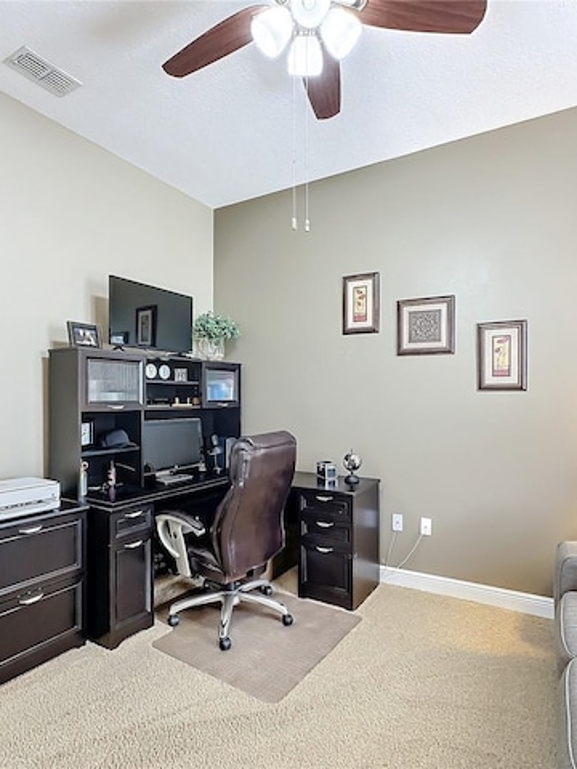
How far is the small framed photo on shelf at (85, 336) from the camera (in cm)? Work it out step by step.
Opposite edges: (67, 334), (99, 334)
Real size ~ 19.0 cm
Apparent size = 99 - 67 = 32 px
Focal length ~ 460 px
Distance from the camera = focal length * real size / apparent size = 460 * 19.0 / 32 = 273.1 cm
